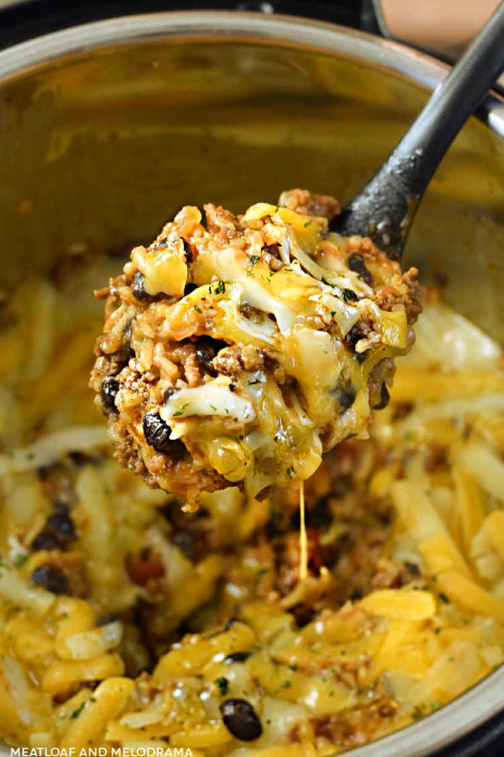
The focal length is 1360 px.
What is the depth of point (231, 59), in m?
0.522
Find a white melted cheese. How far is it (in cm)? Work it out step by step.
Pixel: (208, 402)
Endpoints: (166, 402), (249, 402)
Apparent size = 249 - 166 = 83 px
Actual size ~ 2.4 cm
Distance = focal length * actual size / apparent size = 1360 * 2.4 / 83 = 39.3 cm
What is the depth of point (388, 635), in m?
0.479
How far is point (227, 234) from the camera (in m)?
0.419
